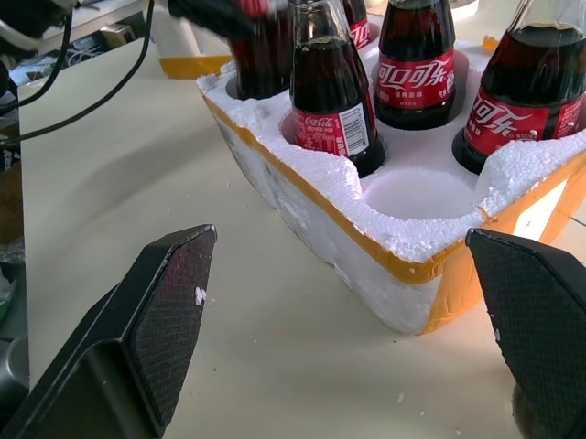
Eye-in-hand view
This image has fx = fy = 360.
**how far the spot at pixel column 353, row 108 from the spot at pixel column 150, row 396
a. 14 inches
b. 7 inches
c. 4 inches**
b. 7 inches

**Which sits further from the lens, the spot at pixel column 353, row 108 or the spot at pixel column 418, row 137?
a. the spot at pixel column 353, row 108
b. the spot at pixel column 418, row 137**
b. the spot at pixel column 418, row 137

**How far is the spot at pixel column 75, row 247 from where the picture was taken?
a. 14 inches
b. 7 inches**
a. 14 inches

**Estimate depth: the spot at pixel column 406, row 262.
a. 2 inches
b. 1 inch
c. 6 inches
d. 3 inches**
c. 6 inches

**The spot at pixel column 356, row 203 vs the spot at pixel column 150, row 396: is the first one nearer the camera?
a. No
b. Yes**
a. No

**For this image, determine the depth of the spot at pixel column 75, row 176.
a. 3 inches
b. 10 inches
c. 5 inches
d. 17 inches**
d. 17 inches

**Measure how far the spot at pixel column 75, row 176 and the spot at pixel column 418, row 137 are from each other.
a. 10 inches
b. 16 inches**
b. 16 inches

